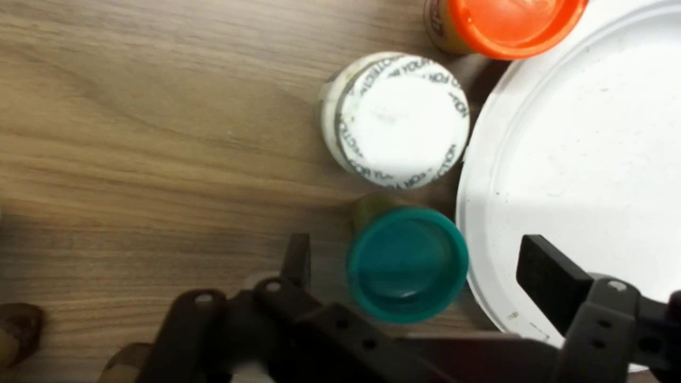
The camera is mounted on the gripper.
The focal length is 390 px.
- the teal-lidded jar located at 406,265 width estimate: 51 millimeters.
